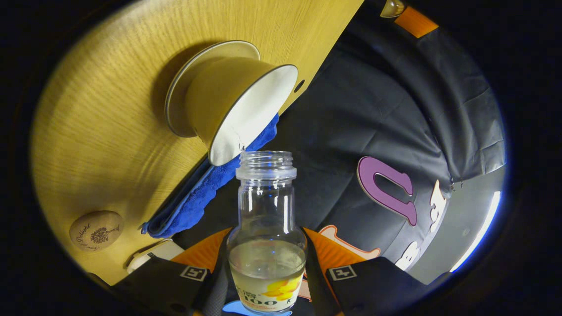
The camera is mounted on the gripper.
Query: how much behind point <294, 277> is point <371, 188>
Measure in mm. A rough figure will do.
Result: By about 377 millimetres.
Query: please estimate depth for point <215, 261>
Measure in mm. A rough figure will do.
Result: Roughly 73 millimetres.
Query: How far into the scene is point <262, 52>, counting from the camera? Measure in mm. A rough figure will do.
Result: Somewhere near 152 millimetres.
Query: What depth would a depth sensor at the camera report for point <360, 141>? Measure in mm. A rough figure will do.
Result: 483 millimetres, roughly.
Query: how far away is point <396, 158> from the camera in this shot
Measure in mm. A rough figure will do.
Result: I'd say 559 millimetres.
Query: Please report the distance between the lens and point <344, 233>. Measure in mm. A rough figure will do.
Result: Somewhere near 447 millimetres.
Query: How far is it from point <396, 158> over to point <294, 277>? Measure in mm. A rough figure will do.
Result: roughly 694 millimetres
